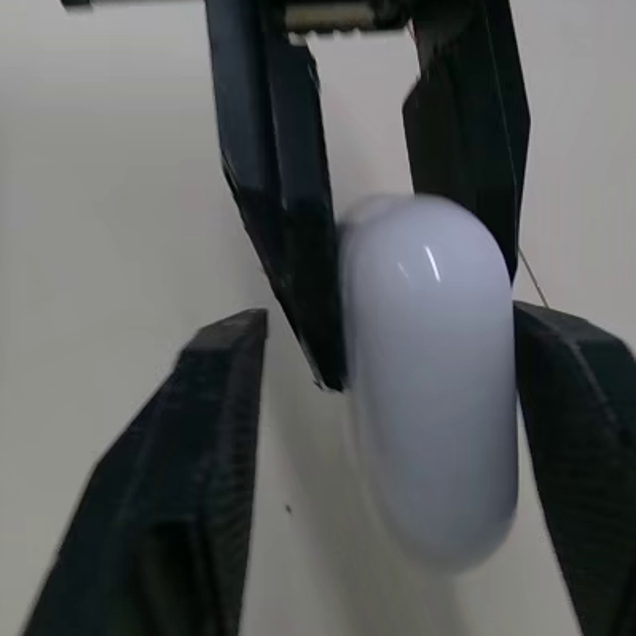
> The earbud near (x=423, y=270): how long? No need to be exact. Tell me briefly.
My estimate is 5 centimetres.
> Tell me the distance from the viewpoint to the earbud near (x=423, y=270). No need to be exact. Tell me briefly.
Looks like 8 centimetres.
